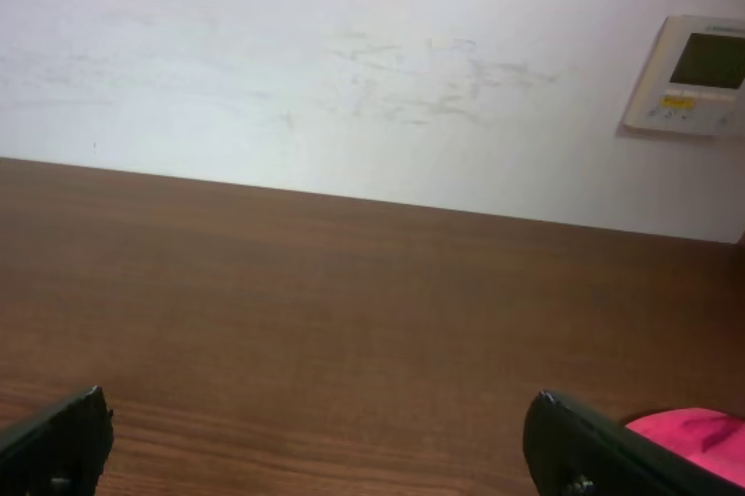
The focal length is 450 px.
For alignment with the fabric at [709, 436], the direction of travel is right.
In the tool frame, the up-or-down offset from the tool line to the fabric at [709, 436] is 17.7 cm down.
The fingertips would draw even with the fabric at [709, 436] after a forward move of 15.6 cm.
